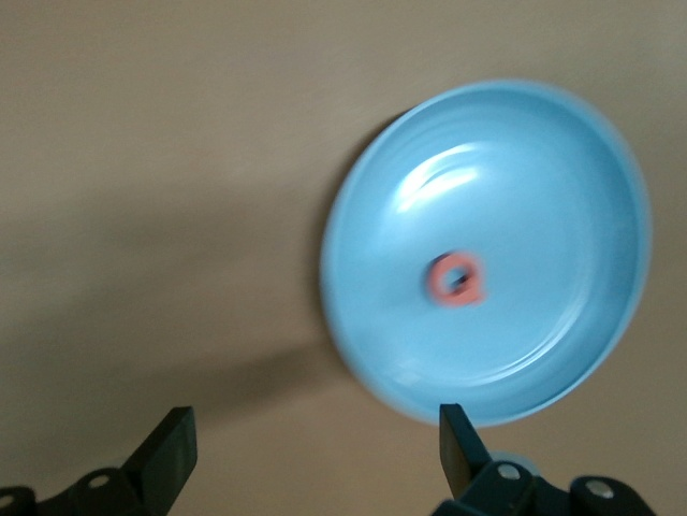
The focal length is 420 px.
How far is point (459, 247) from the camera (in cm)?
24.9
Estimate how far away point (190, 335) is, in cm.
23.4
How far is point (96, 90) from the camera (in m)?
0.208
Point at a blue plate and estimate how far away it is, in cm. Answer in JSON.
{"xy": [558, 141], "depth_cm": 24.3}
